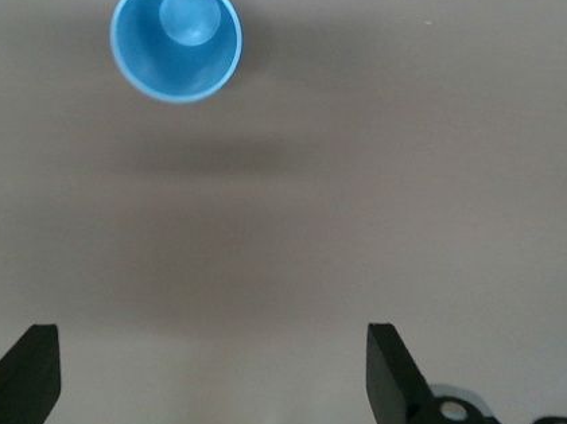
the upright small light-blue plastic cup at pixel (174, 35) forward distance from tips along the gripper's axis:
25.7 centimetres
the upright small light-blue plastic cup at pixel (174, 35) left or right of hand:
left
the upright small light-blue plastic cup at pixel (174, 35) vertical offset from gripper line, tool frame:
up 12.0 centimetres
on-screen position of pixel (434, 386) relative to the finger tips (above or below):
below
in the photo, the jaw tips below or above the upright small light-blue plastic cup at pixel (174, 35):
below
